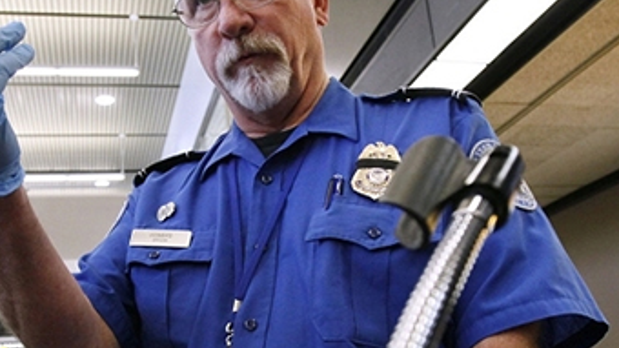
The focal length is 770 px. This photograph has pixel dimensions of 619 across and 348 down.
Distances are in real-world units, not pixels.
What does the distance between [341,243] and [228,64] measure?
0.39 m

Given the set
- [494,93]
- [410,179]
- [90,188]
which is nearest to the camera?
[410,179]

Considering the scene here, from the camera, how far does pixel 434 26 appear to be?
3571 millimetres

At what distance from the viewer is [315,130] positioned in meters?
1.31

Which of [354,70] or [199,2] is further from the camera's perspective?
[354,70]

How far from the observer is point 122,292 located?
131 centimetres

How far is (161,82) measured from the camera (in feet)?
35.5

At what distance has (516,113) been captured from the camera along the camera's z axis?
477 centimetres

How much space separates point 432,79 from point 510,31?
0.49 meters

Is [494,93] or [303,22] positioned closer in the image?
[303,22]

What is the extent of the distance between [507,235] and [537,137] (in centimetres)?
458

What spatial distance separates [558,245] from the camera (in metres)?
1.08

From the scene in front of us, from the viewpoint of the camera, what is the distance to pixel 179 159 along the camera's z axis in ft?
4.87

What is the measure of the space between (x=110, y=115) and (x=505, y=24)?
9011mm

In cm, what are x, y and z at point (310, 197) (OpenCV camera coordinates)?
(0, 4, 123)

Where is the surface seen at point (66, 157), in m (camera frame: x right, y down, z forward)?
(-4.24, -0.30, 13.13)

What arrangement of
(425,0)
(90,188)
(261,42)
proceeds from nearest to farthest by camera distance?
(261,42) < (425,0) < (90,188)

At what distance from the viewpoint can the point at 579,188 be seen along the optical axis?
7269 millimetres

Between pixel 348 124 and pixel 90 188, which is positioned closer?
pixel 348 124

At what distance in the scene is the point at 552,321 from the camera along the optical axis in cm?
104

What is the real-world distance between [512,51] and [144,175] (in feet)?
8.86

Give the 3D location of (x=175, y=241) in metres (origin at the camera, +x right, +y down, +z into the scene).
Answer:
(-0.22, 0.11, 1.27)

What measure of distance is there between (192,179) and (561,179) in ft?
19.5
